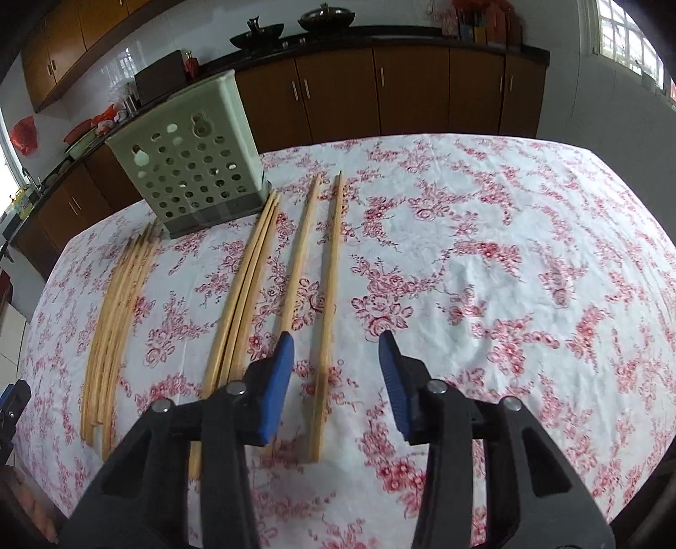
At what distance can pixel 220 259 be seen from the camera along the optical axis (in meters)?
0.224

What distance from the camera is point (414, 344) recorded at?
15.3 cm

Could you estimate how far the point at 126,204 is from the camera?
1355mm

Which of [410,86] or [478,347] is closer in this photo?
[478,347]

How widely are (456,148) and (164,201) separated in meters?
0.372

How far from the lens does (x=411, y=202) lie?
0.777ft

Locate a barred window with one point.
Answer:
(625,38)

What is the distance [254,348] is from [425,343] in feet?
0.370

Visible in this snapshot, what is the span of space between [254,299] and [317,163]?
20.2cm

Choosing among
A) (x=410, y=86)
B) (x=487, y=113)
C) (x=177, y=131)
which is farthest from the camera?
(x=487, y=113)

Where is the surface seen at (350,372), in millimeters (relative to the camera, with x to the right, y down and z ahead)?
(8, 58, 149)

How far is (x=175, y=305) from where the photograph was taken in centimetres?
19.8

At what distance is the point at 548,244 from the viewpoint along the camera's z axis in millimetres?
183

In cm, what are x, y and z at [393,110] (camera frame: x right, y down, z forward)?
(31.0, -89.9, 118.5)

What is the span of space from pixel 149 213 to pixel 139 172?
0.504ft

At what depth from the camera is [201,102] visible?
15.4 centimetres

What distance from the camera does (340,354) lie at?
15.6 centimetres

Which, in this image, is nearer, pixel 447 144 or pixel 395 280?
pixel 395 280
